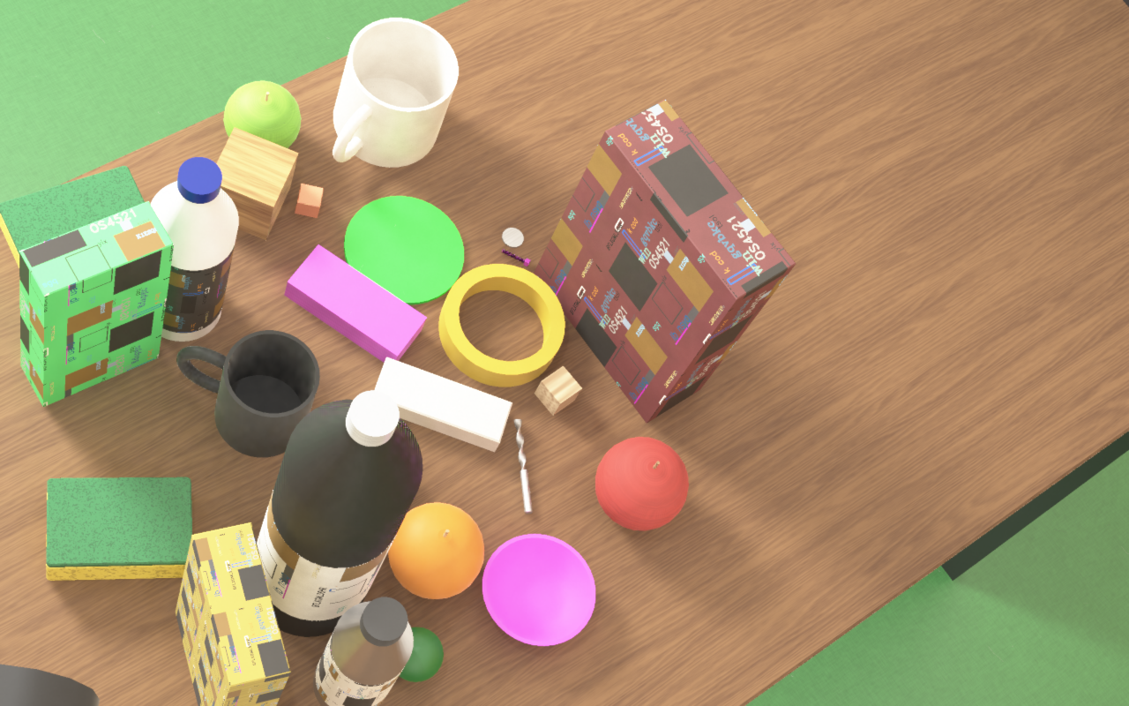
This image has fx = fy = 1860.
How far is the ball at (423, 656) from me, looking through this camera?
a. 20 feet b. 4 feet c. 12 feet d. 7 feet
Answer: b
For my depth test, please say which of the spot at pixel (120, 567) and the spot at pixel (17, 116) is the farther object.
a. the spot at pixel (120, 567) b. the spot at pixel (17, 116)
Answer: b
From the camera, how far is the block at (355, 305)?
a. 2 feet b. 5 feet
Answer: b
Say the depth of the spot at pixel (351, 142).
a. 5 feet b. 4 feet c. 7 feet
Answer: a
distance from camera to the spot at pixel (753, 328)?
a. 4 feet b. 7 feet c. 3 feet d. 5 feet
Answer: d
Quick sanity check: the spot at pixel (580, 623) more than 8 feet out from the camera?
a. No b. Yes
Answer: a
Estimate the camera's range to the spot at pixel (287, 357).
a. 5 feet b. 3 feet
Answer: a
